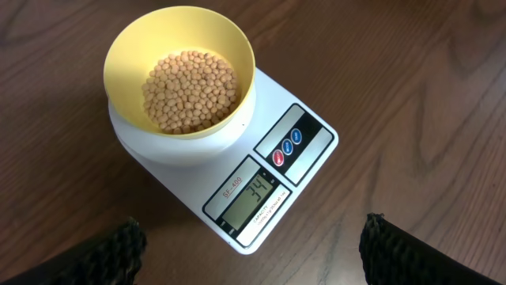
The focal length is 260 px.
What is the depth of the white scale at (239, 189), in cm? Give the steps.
Real size ≈ 15.0 cm
Opposite edges: (171, 190), (270, 78)
Apparent size = √((270 - 171)² + (190 - 78)²) = 149 px
Depth = focal length × real size / apparent size = 260 × 15.0 / 149 = 26.2 cm
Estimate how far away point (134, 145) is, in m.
0.229
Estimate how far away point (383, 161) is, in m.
0.274
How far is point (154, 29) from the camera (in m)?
0.227
